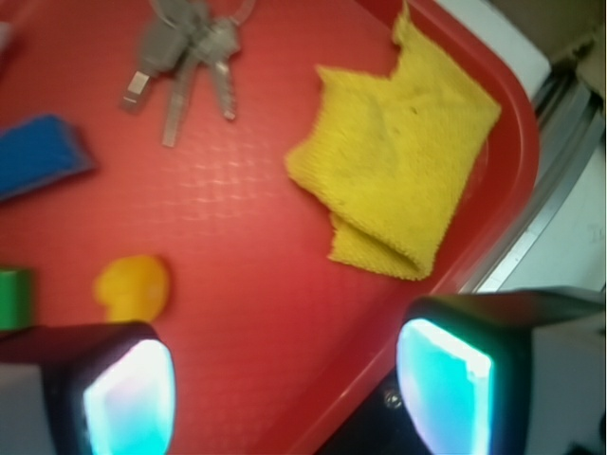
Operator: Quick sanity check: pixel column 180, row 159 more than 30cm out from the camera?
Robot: No
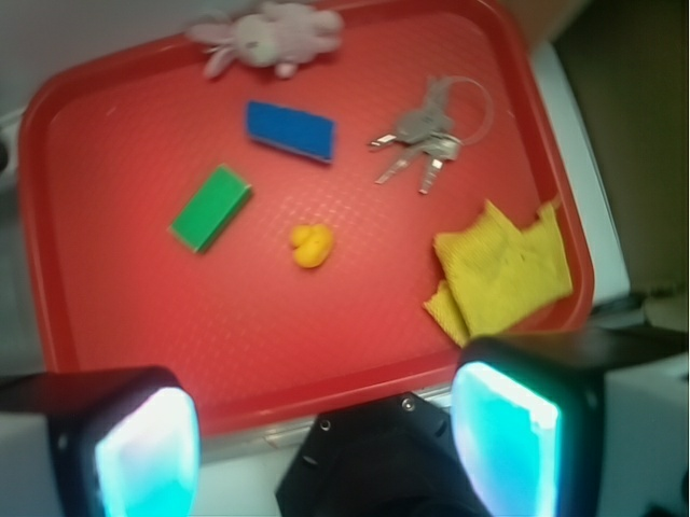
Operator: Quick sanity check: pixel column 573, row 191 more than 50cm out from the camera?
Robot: No
